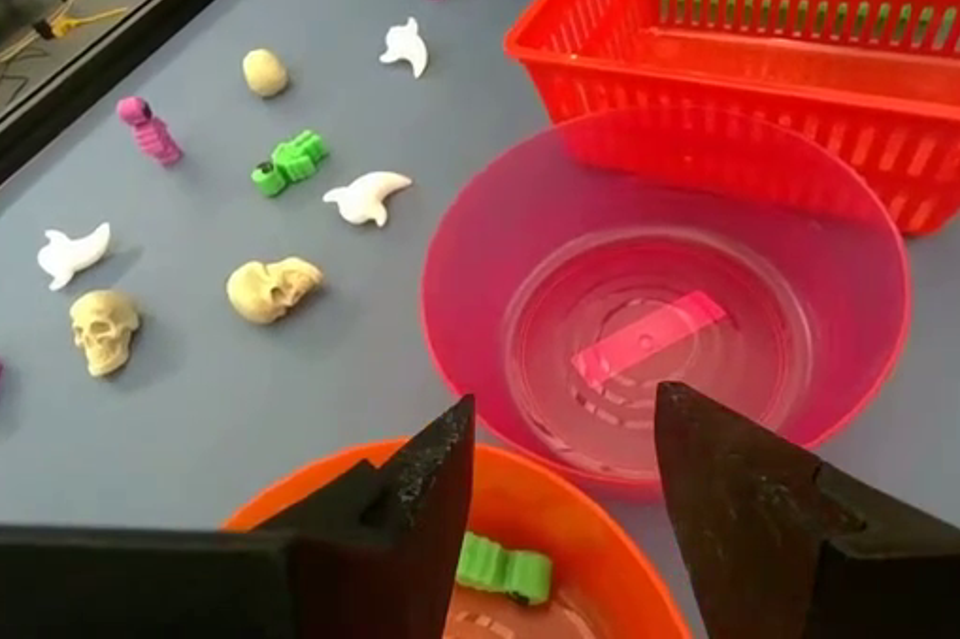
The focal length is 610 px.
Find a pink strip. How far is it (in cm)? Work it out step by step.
Location: (679, 319)
Opposite edges: (582, 373), (712, 300)
Apparent size = √((712 - 582)² + (373 - 300)²) = 149 px
Physical size ≈ 4.8 cm
Distance from the camera = focal length × physical size / apparent size = 610 × 4.8 / 149 = 19.7 cm
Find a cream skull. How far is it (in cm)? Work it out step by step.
Location: (104, 315)
Opposite edges: (101, 291), (112, 372)
Apparent size = √((112 - 101)² + (372 - 291)²) = 82 px
Physical size ≈ 3.1 cm
Distance from the camera = focal length × physical size / apparent size = 610 × 3.1 / 82 = 23.1 cm
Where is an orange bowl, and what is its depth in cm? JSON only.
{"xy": [536, 515], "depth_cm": 14.3}
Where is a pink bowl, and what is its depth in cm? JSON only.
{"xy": [666, 245], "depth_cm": 20.8}
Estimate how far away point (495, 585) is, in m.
0.149
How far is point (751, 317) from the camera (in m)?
0.188
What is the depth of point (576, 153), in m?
0.198
